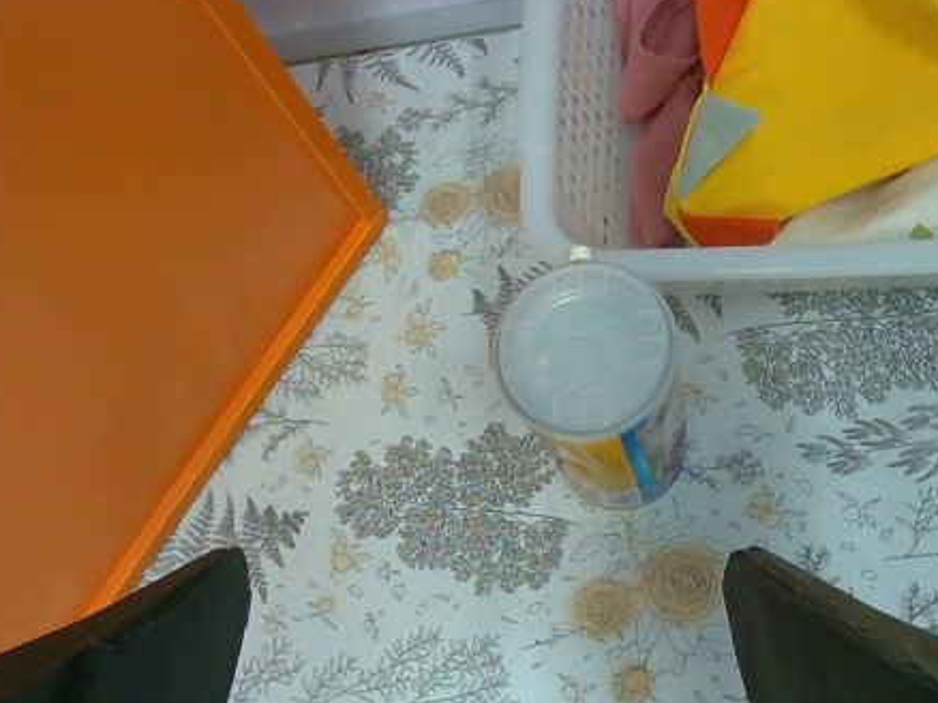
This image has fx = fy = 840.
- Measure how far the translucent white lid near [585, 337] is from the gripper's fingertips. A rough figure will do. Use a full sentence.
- The gap between the jaw tips and the translucent white lid near [585, 337] is about 162 mm.
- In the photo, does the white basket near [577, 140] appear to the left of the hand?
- No
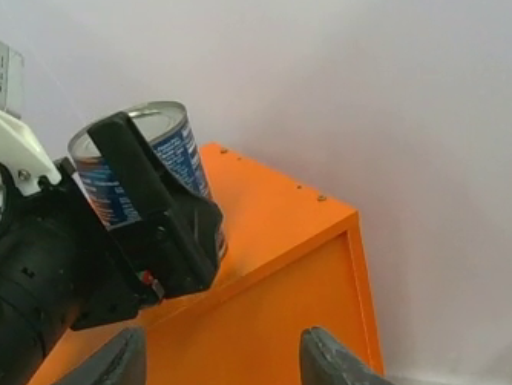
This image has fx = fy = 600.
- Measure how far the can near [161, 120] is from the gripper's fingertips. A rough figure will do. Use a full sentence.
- The gap between the jaw tips and the can near [161, 120] is about 277 mm.
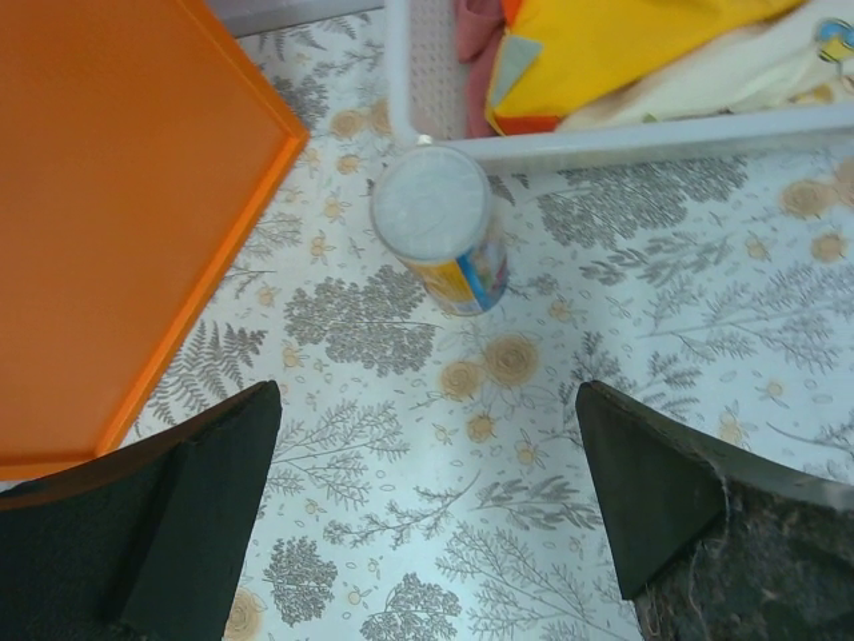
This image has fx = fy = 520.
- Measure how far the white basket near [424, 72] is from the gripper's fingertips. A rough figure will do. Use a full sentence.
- The gap between the jaw tips and the white basket near [424, 72] is about 288 mm.
